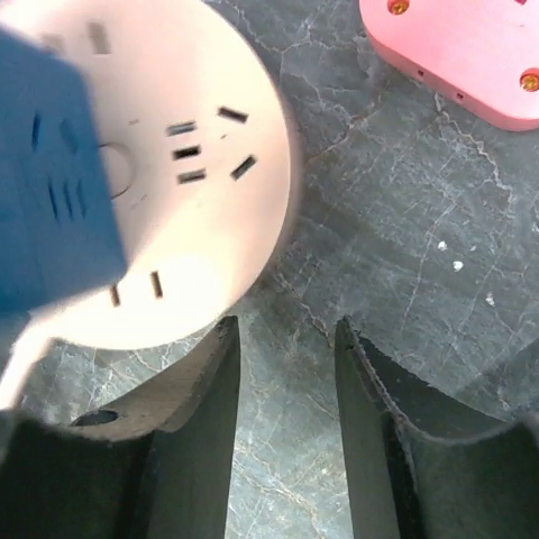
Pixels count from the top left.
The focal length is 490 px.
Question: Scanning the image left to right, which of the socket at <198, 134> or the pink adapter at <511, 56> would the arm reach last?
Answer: the pink adapter

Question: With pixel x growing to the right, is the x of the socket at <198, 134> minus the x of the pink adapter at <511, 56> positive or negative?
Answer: negative

